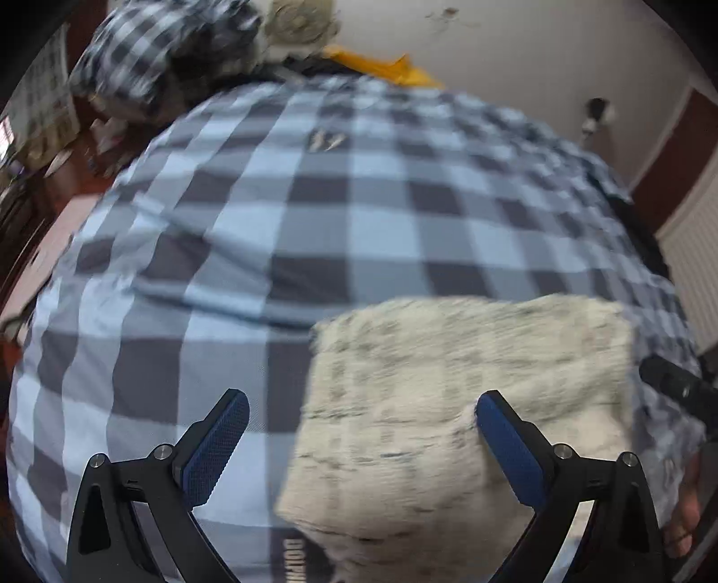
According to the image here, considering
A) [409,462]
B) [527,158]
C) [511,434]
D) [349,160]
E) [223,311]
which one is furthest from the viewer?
[527,158]

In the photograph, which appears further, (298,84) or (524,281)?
(298,84)

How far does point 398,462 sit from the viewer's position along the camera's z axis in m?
0.10

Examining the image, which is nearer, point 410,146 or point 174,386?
point 174,386

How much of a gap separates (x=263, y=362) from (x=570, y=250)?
0.48 meters

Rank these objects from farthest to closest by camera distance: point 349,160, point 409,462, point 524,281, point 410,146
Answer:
point 410,146 > point 349,160 > point 524,281 > point 409,462

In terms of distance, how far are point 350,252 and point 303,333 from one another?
0.339ft

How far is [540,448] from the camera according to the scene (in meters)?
0.06

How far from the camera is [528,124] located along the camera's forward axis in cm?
62.2

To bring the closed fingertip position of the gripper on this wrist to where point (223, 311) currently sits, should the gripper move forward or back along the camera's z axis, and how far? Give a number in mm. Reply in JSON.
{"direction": "forward", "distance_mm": 95}

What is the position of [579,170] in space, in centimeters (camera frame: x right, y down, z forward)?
(73.6, -47.9, 64.0)

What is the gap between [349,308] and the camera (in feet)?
0.79

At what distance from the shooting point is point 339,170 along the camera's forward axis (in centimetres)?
36.0

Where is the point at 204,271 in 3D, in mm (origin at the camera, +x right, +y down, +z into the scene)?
(-157, -38, 237)

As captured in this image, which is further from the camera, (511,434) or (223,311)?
(223,311)

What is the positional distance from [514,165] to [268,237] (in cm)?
54.2

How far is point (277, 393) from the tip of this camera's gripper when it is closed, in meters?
0.10

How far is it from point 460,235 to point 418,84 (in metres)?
0.63

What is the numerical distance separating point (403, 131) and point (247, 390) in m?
0.52

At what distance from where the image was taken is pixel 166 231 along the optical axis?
256mm

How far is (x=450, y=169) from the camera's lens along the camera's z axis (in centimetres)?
41.3

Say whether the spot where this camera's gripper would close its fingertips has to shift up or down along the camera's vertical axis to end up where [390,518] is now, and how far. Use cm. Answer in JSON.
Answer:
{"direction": "down", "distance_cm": 4.8}

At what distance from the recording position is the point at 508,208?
38.8 centimetres

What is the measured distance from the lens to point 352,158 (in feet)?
1.25

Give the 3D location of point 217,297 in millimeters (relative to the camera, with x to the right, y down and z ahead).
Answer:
(-132, -12, 224)

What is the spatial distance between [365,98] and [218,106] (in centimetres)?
35.6

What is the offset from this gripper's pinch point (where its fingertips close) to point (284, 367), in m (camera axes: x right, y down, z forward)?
(-0.064, 0.011, 0.082)
